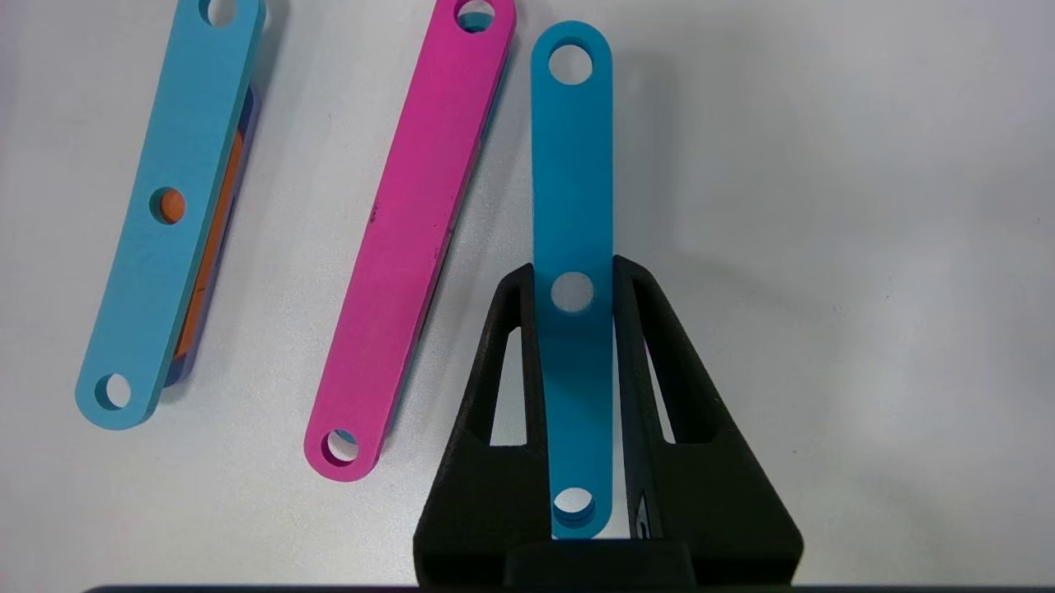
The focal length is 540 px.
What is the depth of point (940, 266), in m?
0.136
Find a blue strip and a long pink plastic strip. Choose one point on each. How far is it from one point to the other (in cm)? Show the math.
Blue strip: at (569, 108), depth ≈ 12.2 cm
Long pink plastic strip: at (463, 56), depth ≈ 12.8 cm
Offset in the image plane ≈ 2.9 cm
Depth offset = 12.8 - 12.2 = 0.6 cm
Total distance = √(offset in the image plane² + depth offset²) = √(2.9² + 0.6²) = 3.0 cm
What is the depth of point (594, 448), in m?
0.131
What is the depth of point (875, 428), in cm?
13.9
